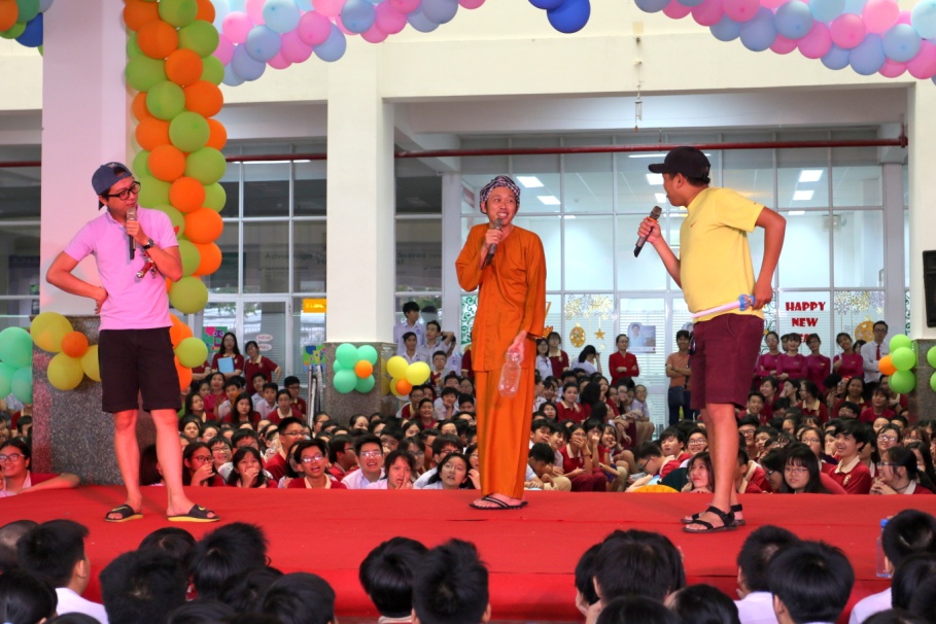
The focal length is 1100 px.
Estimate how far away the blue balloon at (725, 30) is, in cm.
744.9
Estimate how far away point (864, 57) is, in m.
7.973
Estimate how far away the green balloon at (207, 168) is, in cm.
598.8
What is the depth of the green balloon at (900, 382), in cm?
1130.5
